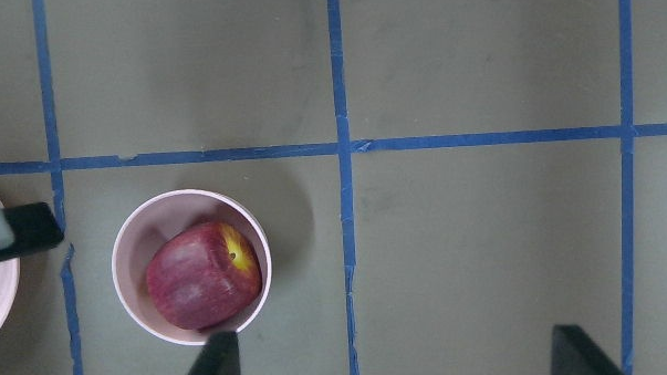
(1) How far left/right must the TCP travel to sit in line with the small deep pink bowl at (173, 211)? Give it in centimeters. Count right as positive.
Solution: -16.0
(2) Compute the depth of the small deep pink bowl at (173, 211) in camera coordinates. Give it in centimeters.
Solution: 41.3
